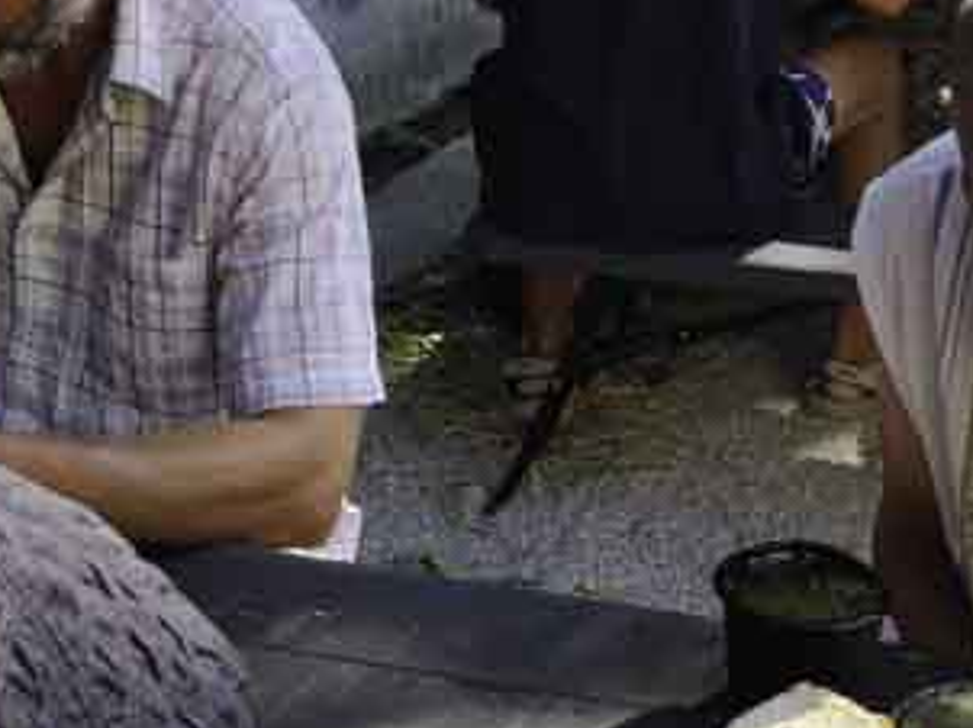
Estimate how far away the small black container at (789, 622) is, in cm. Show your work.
Edge pixels: (720, 622), (886, 622)
True span ≈ 15.2 cm
Apparent span = 886 - 720 = 166 px
Focal length ≈ 2270 px
Distance = focal length * true span / apparent span = 2270 * 15.2 / 166 = 207.9 cm
